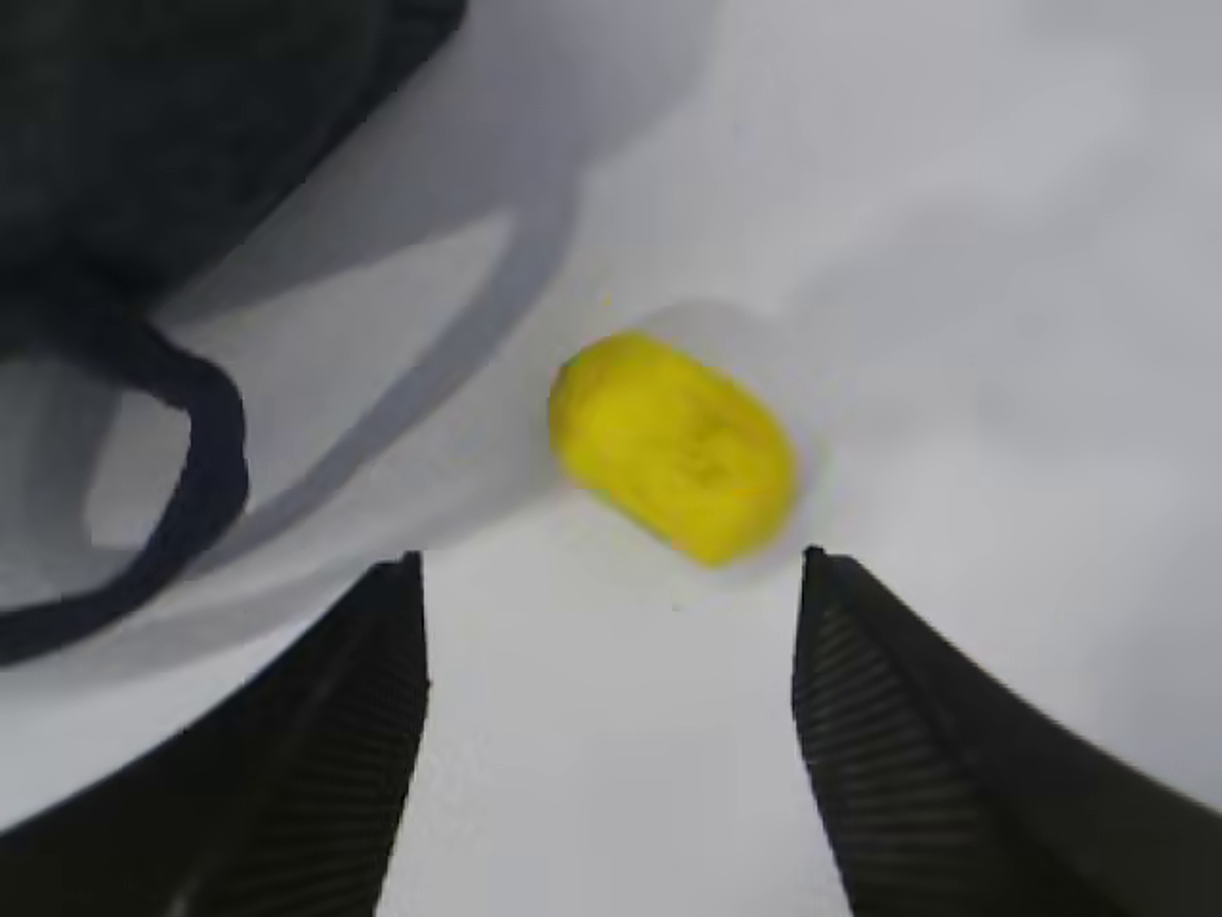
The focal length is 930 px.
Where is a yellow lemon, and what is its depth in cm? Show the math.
Location: (655, 430)
Opposite edges: (564, 371), (785, 518)
Size in pixels = √((785 - 564)² + (518 - 371)²) = 265 px
Real size ≈ 6.7 cm
Distance = focal length × real size / size in pixels = 930 × 6.7 / 265 = 23.5 cm
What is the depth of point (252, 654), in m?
0.30
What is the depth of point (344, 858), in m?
0.09
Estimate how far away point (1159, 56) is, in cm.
23.9
